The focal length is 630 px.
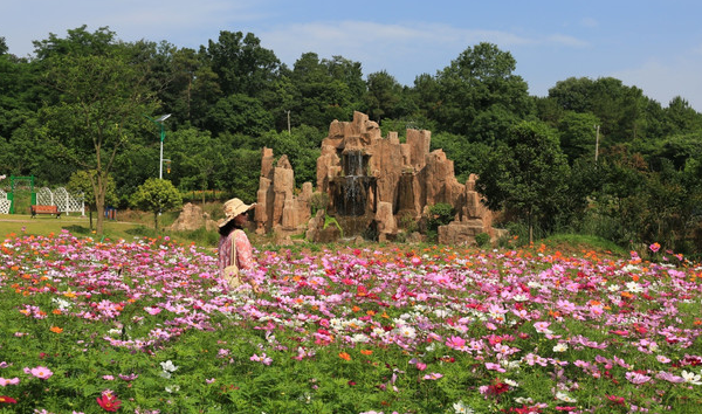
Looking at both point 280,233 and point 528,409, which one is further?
point 280,233

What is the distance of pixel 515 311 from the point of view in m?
5.17

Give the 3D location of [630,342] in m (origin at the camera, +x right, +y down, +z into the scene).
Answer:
(2.34, 1.13, 5.33)

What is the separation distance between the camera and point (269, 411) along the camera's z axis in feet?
12.2

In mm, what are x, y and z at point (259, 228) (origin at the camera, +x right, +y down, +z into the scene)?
(-4654, 1096, 32148)

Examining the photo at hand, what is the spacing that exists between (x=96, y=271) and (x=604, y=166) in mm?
22130

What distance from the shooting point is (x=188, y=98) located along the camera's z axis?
6878 cm

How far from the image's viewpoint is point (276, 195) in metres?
31.5

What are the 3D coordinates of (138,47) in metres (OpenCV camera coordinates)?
(-23.42, -17.61, 69.96)

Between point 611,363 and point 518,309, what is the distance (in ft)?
3.38

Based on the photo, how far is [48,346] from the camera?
14.8ft

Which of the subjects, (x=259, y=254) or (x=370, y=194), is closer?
(x=259, y=254)

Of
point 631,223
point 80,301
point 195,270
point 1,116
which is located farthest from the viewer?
point 1,116

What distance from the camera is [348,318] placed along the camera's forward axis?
5824 millimetres

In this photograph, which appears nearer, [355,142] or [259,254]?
[259,254]

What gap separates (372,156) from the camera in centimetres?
3313

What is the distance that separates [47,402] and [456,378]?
2548 millimetres

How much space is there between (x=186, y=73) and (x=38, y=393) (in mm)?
70199

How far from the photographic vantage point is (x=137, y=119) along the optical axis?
27248 mm

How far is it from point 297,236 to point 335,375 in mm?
24756

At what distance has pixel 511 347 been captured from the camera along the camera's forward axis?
505 centimetres

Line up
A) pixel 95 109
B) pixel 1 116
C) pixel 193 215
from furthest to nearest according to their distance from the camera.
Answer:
pixel 1 116 → pixel 193 215 → pixel 95 109

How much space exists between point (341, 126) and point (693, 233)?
816 inches
